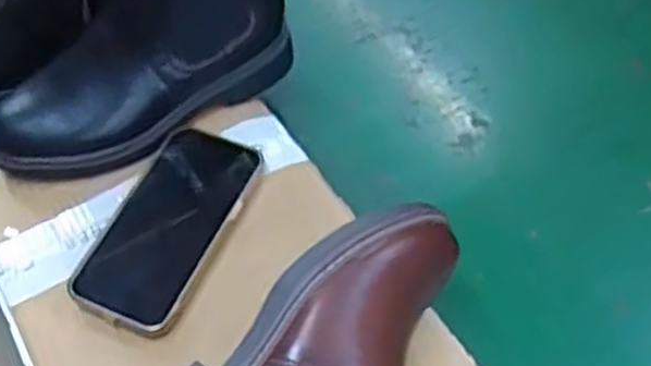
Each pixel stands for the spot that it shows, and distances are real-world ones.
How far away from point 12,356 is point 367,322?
1179mm

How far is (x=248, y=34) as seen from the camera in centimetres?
60.3

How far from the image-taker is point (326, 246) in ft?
1.479

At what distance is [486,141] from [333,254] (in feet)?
0.843

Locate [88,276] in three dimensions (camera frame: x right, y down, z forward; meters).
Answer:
(-0.164, 0.064, 0.536)

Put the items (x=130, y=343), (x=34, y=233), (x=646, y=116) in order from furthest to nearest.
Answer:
(x=646, y=116) → (x=34, y=233) → (x=130, y=343)

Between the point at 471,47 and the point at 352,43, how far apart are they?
106 millimetres

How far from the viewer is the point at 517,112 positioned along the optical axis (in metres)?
0.673

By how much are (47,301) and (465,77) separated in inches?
15.43

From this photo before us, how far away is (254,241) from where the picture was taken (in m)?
0.559

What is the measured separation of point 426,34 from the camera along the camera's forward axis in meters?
0.735

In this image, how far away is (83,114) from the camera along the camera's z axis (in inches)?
23.23

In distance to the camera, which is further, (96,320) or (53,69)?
(53,69)

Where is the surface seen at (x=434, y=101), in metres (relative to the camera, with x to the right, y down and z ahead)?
(0.092, -0.068, 0.683)

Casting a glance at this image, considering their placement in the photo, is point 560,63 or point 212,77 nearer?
point 212,77

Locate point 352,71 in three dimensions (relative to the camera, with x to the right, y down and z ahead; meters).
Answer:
(0.023, -0.098, 0.705)

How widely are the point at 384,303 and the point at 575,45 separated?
369mm

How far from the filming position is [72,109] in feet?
1.935

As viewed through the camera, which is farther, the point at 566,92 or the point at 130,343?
the point at 566,92

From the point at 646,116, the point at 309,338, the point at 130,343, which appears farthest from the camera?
the point at 646,116

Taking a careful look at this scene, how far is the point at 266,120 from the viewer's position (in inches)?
25.13

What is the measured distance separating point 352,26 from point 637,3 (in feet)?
0.875

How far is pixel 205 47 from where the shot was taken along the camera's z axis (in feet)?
1.924
